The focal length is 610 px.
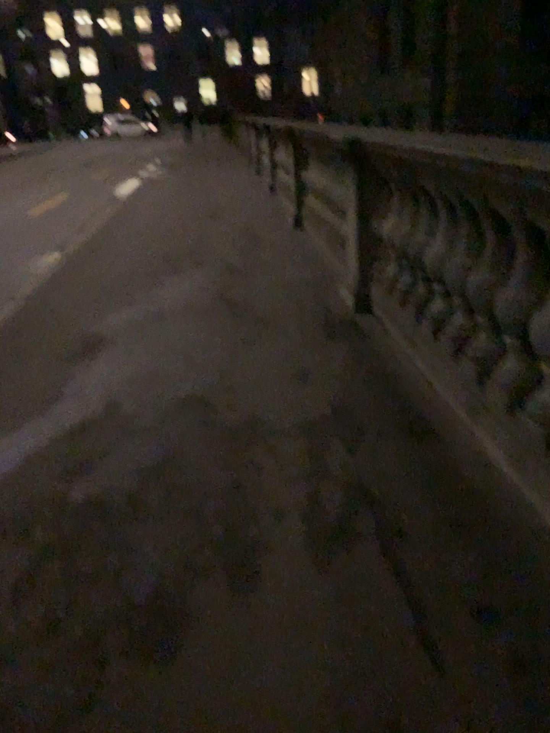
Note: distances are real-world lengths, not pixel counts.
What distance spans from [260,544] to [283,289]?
2.77m

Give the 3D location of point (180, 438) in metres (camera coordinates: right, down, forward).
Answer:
(-0.39, 0.33, 2.56)

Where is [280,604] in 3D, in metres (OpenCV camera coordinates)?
(0.02, 0.67, 1.67)

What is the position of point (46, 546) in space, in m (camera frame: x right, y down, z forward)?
(-0.73, 0.61, 1.98)

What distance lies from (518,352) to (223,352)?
5.70 feet

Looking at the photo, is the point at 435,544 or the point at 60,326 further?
the point at 60,326

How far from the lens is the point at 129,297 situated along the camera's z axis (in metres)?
4.61

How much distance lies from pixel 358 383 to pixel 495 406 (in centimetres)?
82

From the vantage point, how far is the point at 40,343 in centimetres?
382

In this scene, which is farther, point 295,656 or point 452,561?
point 452,561

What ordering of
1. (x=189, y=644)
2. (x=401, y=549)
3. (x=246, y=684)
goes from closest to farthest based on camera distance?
(x=246, y=684) < (x=189, y=644) < (x=401, y=549)

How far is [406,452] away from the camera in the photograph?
7.57 ft

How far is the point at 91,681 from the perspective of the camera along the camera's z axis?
1495mm

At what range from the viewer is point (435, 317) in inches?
112

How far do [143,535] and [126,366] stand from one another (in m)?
1.51

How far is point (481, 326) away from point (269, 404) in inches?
38.8

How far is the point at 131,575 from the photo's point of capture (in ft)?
5.96

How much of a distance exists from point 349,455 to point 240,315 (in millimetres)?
1878

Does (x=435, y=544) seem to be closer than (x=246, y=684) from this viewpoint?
No

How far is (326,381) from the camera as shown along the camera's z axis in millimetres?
2953

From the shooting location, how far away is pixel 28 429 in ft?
8.96

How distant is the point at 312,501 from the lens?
209 cm

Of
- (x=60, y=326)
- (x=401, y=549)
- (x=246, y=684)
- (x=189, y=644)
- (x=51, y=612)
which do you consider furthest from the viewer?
(x=60, y=326)
